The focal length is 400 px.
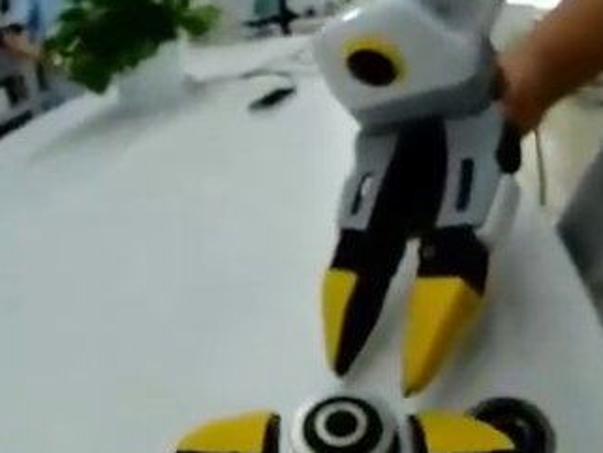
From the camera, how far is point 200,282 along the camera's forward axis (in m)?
0.26

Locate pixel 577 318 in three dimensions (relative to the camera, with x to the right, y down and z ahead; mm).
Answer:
(156, 53, 185)

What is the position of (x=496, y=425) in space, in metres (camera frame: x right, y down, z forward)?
(0.074, 0.077, 0.127)

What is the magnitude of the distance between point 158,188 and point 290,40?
4.263ft

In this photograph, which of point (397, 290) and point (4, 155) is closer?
point (397, 290)

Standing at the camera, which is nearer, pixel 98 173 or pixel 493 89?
pixel 493 89

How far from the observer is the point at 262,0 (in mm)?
1808

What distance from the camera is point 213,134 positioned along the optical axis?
20.83 inches

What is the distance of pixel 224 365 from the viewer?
0.647ft

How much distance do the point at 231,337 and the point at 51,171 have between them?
0.47 metres

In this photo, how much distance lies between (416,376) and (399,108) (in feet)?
0.40

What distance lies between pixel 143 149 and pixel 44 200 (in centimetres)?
15.8

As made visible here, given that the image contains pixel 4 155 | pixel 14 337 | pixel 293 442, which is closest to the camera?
pixel 293 442

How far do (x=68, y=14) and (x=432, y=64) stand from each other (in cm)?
75.1

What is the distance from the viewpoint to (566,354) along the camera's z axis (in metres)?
0.17

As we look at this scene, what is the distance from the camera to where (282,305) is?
9.15 inches

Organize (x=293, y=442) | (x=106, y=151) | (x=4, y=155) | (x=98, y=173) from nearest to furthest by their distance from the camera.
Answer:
(x=293, y=442)
(x=98, y=173)
(x=106, y=151)
(x=4, y=155)

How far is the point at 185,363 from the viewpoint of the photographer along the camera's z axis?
200mm

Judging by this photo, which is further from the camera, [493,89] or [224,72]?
[224,72]

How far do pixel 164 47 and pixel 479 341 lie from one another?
2.388ft

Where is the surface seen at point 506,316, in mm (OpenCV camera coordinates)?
(113, 50, 198)

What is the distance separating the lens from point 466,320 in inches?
5.79

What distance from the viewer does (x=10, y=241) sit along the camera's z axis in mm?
347
